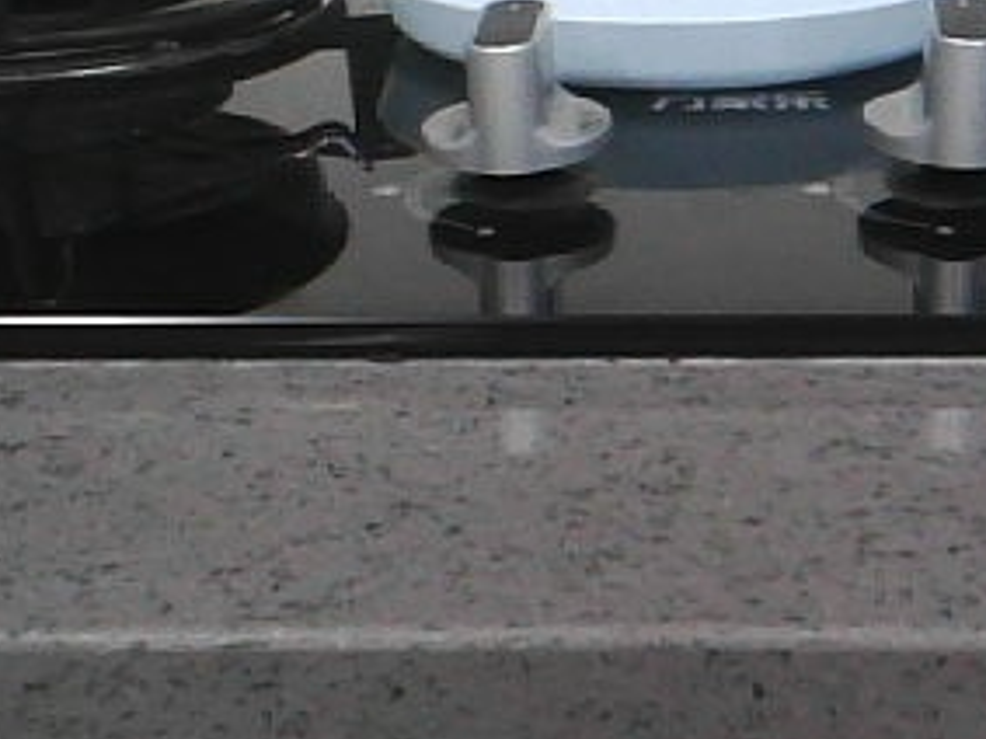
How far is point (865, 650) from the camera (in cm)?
23.3
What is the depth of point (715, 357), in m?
0.312
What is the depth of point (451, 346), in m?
0.314
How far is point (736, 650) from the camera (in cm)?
23.4
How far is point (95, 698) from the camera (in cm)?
23.8
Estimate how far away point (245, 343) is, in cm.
31.4
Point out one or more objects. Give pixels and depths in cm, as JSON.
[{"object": "black glass cooktop", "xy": [715, 224], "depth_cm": 85.2}]
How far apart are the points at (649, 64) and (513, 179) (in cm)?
8.0
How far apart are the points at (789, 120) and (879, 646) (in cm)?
22.8
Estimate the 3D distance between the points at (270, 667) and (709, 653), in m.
0.060
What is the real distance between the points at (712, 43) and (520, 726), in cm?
22.7
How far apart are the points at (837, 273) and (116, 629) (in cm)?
64.5
